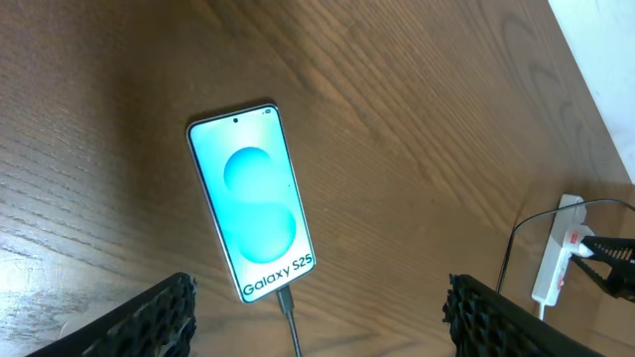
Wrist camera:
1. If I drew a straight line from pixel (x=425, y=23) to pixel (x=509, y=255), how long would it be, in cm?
38.2 cm
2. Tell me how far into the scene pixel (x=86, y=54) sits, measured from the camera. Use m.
0.182 m
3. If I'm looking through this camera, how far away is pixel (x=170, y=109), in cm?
21.0 cm
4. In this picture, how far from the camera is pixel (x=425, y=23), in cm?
33.5 cm
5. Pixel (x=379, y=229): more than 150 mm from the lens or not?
yes
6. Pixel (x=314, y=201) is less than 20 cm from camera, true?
no
